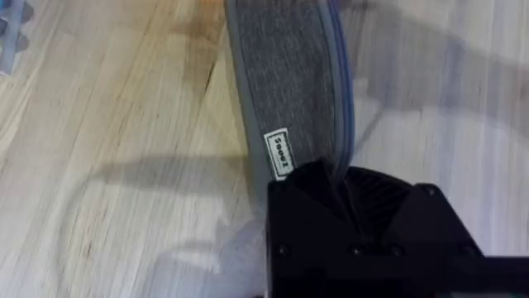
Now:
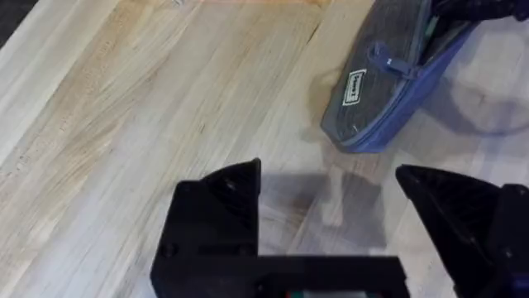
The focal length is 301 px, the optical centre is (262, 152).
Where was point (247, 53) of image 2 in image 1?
[126, 125]
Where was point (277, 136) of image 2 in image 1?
[196, 228]
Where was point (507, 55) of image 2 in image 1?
[433, 56]
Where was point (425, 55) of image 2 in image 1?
moved
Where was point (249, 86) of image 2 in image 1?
[140, 171]
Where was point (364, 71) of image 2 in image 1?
[285, 132]
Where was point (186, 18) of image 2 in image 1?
[21, 94]
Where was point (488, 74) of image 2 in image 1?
[419, 83]
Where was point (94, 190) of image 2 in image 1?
out of view
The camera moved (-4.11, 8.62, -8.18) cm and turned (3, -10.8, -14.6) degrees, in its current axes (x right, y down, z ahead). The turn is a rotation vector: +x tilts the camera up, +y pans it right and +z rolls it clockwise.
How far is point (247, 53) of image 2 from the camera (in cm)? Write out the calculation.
In image 1: (126, 125)
Lens distortion: small
Corrected for the turn = (126, 125) rotated by (-3, 10.8, 14.6) degrees = (198, 118)
Disparity in y = 118 − 53 = 65 px
Pixels from centre = 118 − 152 = -34 px
Depth = (focal length × move down − pixels from centre × move ahead) ÷ disparity = (301 × 8.62 − (-34) × (-8.18)) ÷ 65 = (2594.62 − 278.12) ÷ 65 = 2316.5 ÷ 65 = 35.6 cm
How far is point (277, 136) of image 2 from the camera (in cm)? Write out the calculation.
In image 1: (196, 228)
Lens distortion: small
Corrected for the turn = (196, 228) rotated by (-3, 10.8, 14.6) degrees = (234, 231)
Disparity in y = 231 − 136 = 95 px
Pixels from centre = 231 − 152 = 79 px
Depth = (focal length × move down − pixels from centre × move ahead) ÷ disparity = (301 × 8.62 − 79 × (-8.18)) ÷ 95 = (2594.62 − (-646.22)) ÷ 95 = 3240.84 ÷ 95 = 34.1 cm
